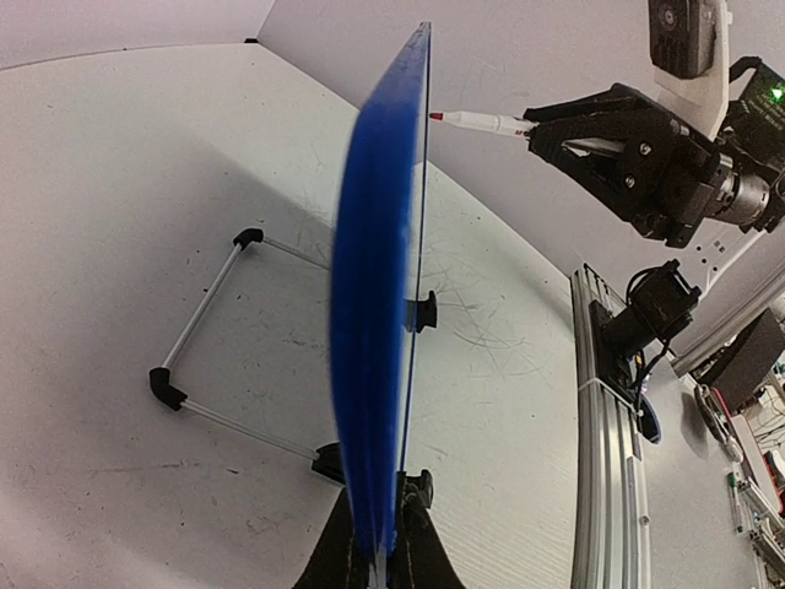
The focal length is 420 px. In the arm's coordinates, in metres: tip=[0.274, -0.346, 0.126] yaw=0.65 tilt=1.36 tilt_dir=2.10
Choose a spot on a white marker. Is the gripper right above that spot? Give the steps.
White marker: pixel (508, 125)
Spot straight below the gripper: (251, 568)
Gap right in the image ~ 0.034 m
Gap up in the image ~ 0.160 m
Image right, in the arm's axes = (cos(yaw), sin(yaw)) = (cos(0.65), sin(0.65)) = (0.796, 0.605)
Image up, in the arm's axes = (-sin(yaw), cos(yaw)) = (-0.605, 0.796)
Move = gap right * image right + gap up * image up = 0.034 * (0.796, 0.605) + 0.160 * (-0.605, 0.796) = (-0.070, 0.148) m
Goal = tip + move = (0.274, -0.346) + (-0.070, 0.148) = (0.204, -0.198) m
Length of the move = sqrt((-0.070)**2 + 0.148**2) = 0.164 m
Lined up (within 0.02 m)? 0.164 >= 0.02, so no
